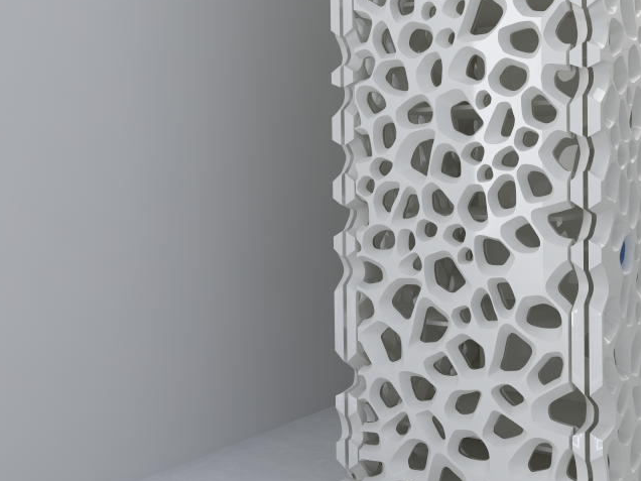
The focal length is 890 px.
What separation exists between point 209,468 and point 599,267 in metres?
2.40

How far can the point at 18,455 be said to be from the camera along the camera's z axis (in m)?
4.03

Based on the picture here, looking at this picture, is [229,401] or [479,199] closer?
[479,199]

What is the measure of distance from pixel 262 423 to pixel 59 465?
148 centimetres

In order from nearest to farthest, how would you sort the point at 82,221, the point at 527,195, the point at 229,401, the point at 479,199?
the point at 527,195 < the point at 82,221 < the point at 479,199 < the point at 229,401

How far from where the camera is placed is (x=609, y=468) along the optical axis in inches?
147

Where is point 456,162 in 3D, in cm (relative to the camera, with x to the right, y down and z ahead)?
(75, -43, 491)

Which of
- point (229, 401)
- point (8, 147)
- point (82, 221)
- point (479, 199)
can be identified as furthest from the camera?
point (229, 401)

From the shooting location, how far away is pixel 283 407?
5.59m

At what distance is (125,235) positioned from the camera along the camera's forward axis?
448 centimetres

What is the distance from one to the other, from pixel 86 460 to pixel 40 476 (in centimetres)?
26

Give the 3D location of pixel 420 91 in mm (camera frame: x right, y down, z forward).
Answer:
(436, -649, 3860)

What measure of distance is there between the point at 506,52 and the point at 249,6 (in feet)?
6.70

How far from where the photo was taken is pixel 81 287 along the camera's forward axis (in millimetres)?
4270

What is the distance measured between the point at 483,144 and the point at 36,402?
2303 mm

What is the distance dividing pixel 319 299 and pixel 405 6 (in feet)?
7.74

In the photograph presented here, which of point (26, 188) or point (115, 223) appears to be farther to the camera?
point (115, 223)

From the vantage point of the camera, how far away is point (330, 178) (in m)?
5.90

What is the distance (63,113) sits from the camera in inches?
163

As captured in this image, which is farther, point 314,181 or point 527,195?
point 314,181

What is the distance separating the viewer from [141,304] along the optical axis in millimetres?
4590

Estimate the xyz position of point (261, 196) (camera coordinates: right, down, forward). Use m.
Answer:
(-0.35, -0.27, 5.33)

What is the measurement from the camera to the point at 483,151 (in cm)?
472
